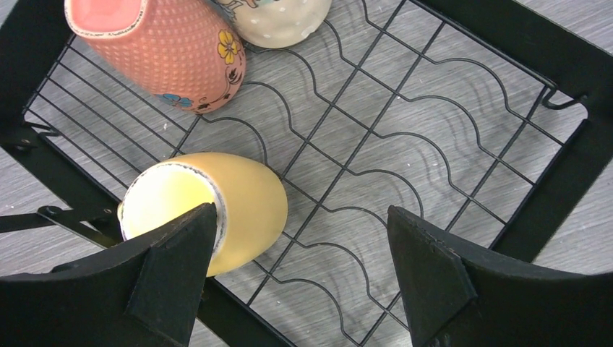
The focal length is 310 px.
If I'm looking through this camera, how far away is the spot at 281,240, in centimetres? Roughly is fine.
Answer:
27 cm.
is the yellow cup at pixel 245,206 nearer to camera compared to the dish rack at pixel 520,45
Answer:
Yes.
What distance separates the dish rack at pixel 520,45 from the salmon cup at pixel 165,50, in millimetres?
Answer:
238 mm.
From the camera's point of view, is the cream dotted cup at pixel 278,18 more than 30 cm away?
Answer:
No.
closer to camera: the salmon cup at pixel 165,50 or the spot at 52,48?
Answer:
The salmon cup at pixel 165,50.
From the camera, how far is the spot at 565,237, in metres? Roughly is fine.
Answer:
0.24 m.
